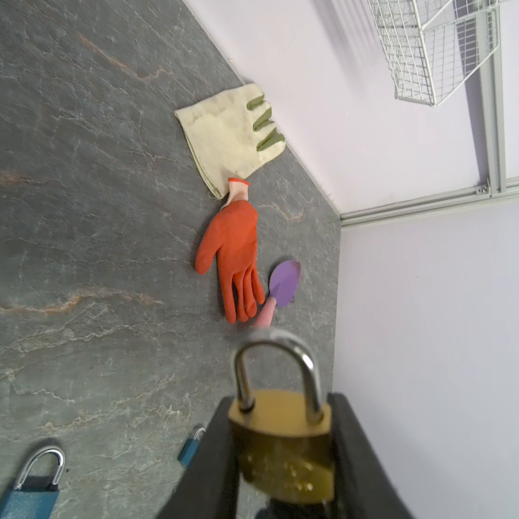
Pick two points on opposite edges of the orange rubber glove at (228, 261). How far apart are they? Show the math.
True size ≈ 15.9 cm
Opposite edges: (223, 207), (234, 322)
Apparent size = √((234 − 223)² + (322 − 207)²) = 116 px
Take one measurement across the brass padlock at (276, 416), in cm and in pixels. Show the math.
True size ≈ 2.6 cm
Opposite edges: (229, 418), (331, 414)
Apparent size = √((331 − 229)² + (418 − 414)²) = 102 px
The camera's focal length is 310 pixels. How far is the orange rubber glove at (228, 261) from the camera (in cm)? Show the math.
Depth = focal length × true size ÷ apparent size = 310 × 15.9 ÷ 116 = 42.5 cm
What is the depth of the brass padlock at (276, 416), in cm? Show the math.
Depth = focal length × true size ÷ apparent size = 310 × 2.6 ÷ 102 = 7.9 cm
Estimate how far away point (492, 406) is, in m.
0.61
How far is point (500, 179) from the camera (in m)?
0.70
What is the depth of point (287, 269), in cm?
59.8
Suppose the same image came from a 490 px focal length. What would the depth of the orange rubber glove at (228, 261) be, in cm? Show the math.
Depth = focal length × true size ÷ apparent size = 490 × 15.9 ÷ 116 = 67.2 cm
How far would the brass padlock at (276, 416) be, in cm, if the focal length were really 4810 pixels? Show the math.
Depth = focal length × true size ÷ apparent size = 4810 × 2.6 ÷ 102 = 122.6 cm
